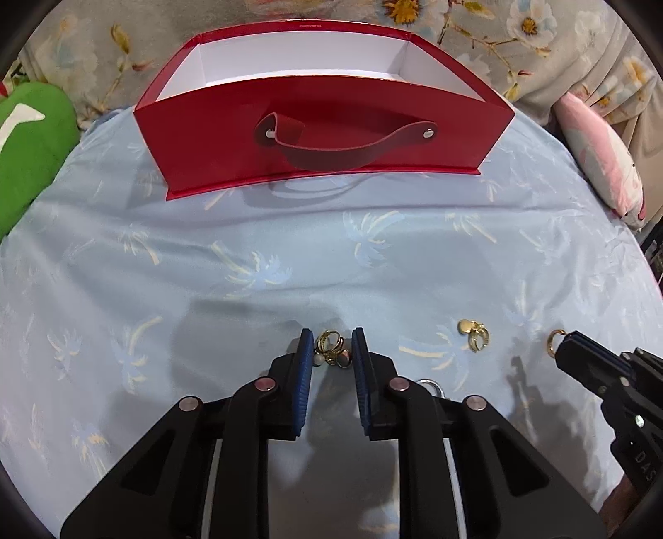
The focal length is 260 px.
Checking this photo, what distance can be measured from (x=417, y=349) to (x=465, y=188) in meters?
0.178

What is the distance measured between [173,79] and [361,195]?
0.224 m

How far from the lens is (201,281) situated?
0.142m

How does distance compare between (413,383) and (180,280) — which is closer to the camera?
(413,383)

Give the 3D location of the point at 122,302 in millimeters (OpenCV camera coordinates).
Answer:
(-140, 22, 127)

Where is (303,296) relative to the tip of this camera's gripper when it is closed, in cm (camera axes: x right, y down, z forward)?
(-1.6, -1.9, 1.3)

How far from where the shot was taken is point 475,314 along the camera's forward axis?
0.146 metres

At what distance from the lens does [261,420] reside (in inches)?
2.58

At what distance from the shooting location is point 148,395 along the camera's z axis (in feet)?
0.329

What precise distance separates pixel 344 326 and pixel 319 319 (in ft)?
0.047

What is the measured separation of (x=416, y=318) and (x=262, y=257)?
3.94 inches

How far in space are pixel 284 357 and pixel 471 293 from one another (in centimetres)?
12.9

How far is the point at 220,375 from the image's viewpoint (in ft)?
0.375

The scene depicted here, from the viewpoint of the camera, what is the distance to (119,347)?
11.1cm

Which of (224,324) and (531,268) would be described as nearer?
(224,324)

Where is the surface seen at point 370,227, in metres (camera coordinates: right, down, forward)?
(0.027, -0.029, 0.176)

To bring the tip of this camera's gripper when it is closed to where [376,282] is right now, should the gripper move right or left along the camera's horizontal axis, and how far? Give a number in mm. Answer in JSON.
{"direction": "right", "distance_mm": 27}

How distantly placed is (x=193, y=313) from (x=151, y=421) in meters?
0.070

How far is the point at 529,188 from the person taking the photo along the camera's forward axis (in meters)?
0.255

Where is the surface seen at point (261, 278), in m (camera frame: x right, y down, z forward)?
(-0.041, 0.006, 0.147)

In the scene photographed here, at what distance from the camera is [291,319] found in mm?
135

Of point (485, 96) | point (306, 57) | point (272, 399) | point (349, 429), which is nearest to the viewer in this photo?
point (272, 399)

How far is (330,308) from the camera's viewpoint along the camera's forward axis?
0.462 feet

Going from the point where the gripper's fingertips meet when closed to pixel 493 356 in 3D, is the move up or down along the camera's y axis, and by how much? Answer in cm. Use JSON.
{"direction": "down", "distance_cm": 2.0}

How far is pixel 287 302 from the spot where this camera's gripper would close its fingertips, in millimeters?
31

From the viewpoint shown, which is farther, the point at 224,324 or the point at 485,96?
the point at 485,96

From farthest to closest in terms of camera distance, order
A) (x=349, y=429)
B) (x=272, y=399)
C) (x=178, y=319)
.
(x=178, y=319) > (x=349, y=429) > (x=272, y=399)
